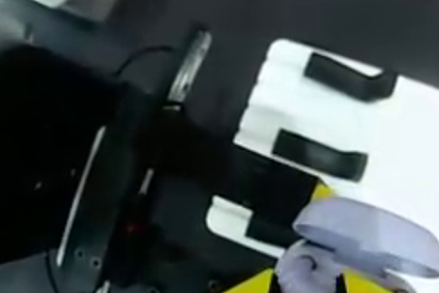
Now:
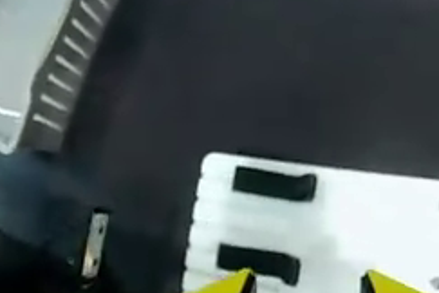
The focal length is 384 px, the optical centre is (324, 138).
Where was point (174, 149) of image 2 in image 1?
[239, 29]
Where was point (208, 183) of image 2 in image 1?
[274, 67]
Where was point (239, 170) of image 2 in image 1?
[313, 58]
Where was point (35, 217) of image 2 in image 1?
hidden
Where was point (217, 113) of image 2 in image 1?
[292, 3]
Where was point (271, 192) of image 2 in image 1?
[342, 87]
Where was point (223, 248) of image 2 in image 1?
[282, 134]
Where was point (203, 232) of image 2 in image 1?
[260, 116]
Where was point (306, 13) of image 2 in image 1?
out of view
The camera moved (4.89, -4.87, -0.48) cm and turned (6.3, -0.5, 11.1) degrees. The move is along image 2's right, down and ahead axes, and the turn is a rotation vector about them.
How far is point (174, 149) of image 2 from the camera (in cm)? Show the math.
Same point in image 1: (239, 29)
Lens distortion: too large to triangulate
Depth: about 31.2 cm
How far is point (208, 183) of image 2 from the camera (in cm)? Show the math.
Same point in image 1: (274, 67)
Lens distortion: small
With the camera's turn undone = (274, 67) rotated by (-6.3, 0.5, -11.1) degrees = (269, 120)
Disparity in y = 120 - 183 = -63 px
Pixels from centre = 120 - 138 = -18 px
Depth = (focal length * move down - pixels from centre * move ahead) / disparity = (384 * (-4.87) - (-18) * (-0.48)) / (-63) = (-1870.08 - 8.64) / (-63) = -1878.72 / (-63) = 29.8 cm
